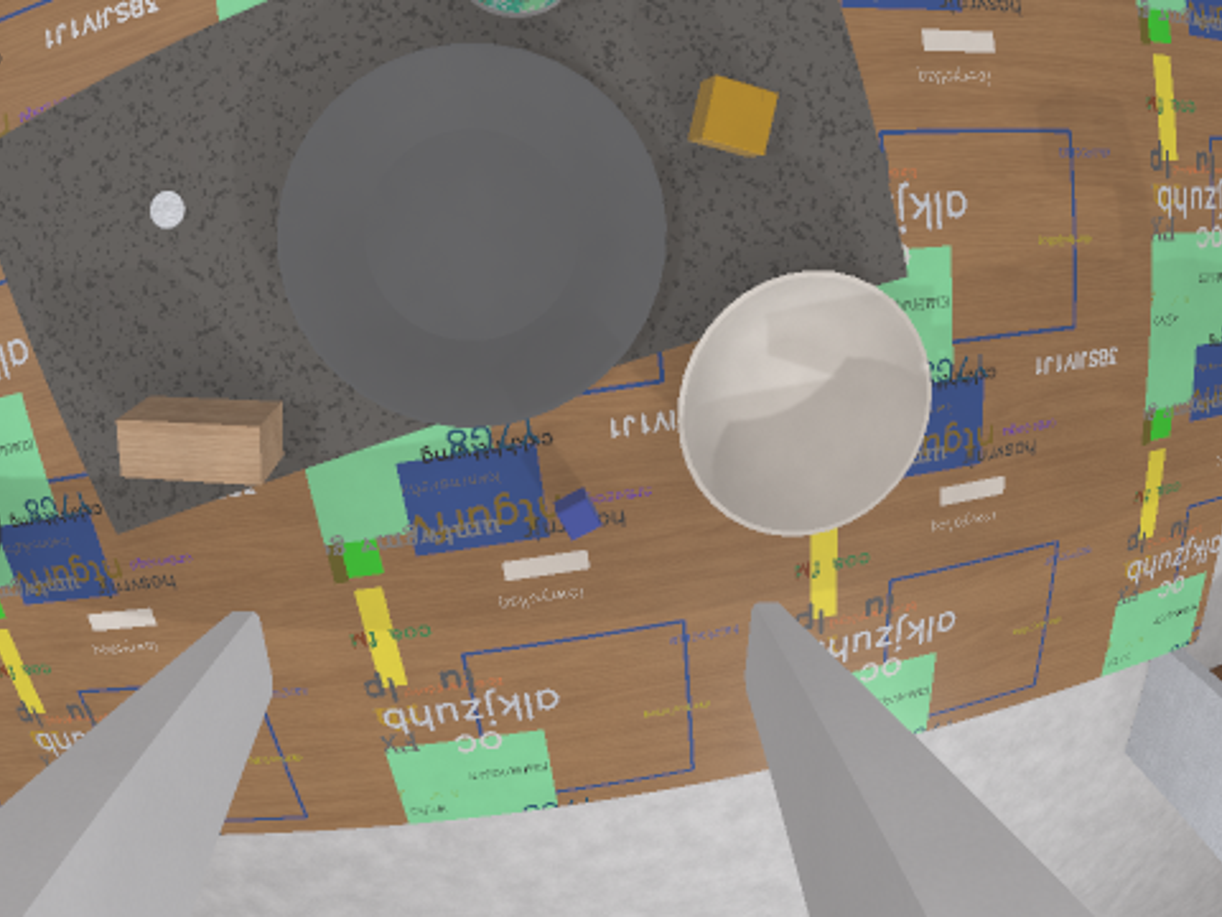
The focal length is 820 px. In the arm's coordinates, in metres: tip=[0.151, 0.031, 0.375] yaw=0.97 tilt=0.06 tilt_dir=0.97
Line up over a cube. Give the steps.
Cube: at (576, 513)
Where the gripper would land: (498, 330)
Gap right in the picture ≈ 0.038 m
Gap up in the picture ≈ -0.102 m
Picture right, in the arm's axes = (cos(yaw), sin(yaw)) = (cos(0.97), sin(0.97)) = (0.565, 0.825)
Picture up, in the arm's axes = (-sin(yaw), cos(yaw)) = (-0.825, 0.565)
Move = gap right × picture right + gap up × picture up = 0.038 × (0.565, 0.825) + (-0.102) × (-0.825, 0.565) = (0.106, -0.026) m
Target = tip + move = (0.151, 0.031) + (0.106, -0.026) = (0.257, 0.005) m
Length of the move = √(0.106² + (-0.026)²) = 0.109 m
Already lined up (within 0.02 m)? 0.109 ≥ 0.02, so no
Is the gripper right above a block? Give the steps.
Block: at (202, 439)
Where the gripper would land: (498, 330)
Gap right in the picture ≈ -0.157 m
Gap up in the picture ≈ -0.040 m
Picture right, in the arm's axes = (cos(yaw), sin(yaw)) = (cos(0.97), sin(0.97)) = (0.565, 0.825)
Picture up, in the arm's axes = (-sin(yaw), cos(yaw)) = (-0.825, 0.565)
Move = gap right × picture right + gap up × picture up = -0.157 × (0.565, 0.825) + (-0.040) × (-0.825, 0.565) = (-0.056, -0.152) m
Target = tip + move = (0.151, 0.031) + (-0.056, -0.152) = (0.095, -0.121) m
Length of the move = √((-0.056)² + (-0.152)²) = 0.162 m
Lined up (within 0.02 m)? 0.162 ≥ 0.02, so no
